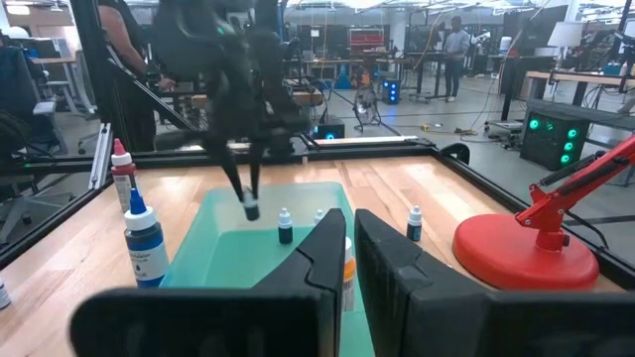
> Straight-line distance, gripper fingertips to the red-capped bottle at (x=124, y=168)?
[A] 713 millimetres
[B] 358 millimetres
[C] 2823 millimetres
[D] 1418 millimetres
B
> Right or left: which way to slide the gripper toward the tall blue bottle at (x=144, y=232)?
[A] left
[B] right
A
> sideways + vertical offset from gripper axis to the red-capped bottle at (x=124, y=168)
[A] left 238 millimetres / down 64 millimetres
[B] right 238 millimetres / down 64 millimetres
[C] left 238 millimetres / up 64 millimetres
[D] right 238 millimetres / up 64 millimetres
A
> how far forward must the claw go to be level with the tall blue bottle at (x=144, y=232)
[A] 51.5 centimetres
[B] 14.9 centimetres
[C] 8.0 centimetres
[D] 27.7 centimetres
B
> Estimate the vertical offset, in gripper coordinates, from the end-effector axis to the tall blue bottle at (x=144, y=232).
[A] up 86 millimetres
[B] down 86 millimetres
B
